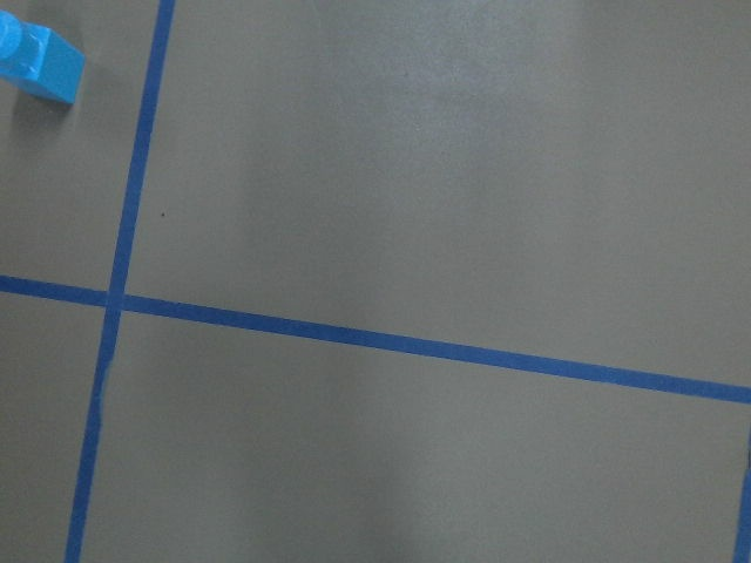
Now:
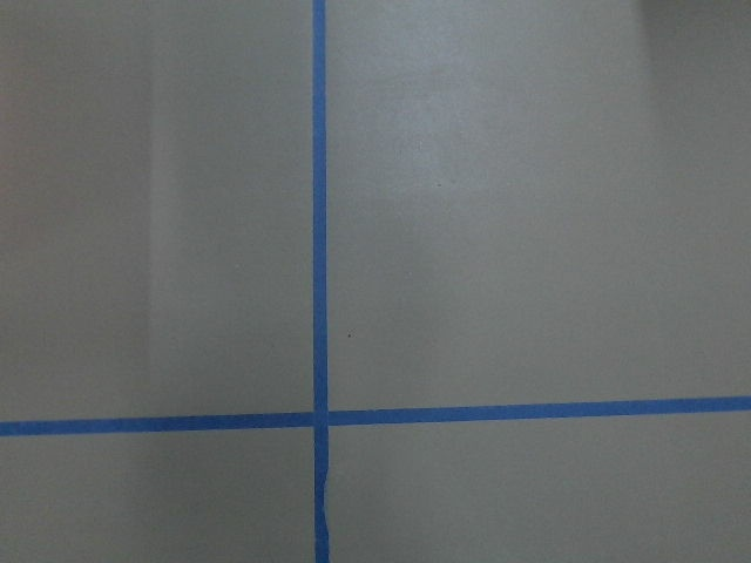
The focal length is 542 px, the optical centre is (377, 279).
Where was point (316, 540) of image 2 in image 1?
[87, 426]
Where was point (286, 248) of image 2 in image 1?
[110, 104]
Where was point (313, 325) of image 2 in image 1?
[125, 197]
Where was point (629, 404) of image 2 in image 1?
[457, 348]
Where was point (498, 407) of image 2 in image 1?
[310, 325]
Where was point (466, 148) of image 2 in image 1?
[340, 22]
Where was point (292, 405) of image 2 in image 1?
[86, 280]
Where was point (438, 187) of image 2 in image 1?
[297, 63]
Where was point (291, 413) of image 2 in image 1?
[83, 289]
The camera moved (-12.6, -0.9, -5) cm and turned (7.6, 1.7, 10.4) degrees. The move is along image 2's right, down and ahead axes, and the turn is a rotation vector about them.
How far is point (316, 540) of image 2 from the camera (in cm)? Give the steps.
Same point in image 1: (87, 426)
Lens distortion: small
With the camera's turn undone = (87, 426) rotated by (-7.6, -1.7, -10.4) degrees = (90, 566)
Shift in x = 90 - 316 = -226 px
Pixels from centre = 90 - 377 = -287 px
Depth = (focal length × move right - pixels from centre × move ahead) / shift = (542 × (-12.6) - (-287) × (-5)) / (-226) = (-6829.2 - 1435) / (-226) = -8264.2 / (-226) = 36.6 cm
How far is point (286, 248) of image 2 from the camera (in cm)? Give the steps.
Same point in image 1: (110, 104)
Lens distortion: small
With the camera's turn undone = (110, 104) rotated by (-7.6, -1.7, -10.4) degrees = (77, 229)
Shift in x = 77 - 286 = -209 px
Pixels from centre = 77 - 377 = -300 px
Depth = (focal length × move right - pixels from centre × move ahead) / shift = (542 × (-12.6) - (-300) × (-5)) / (-209) = (-6829.2 - 1500) / (-209) = -8329.2 / (-209) = 39.9 cm
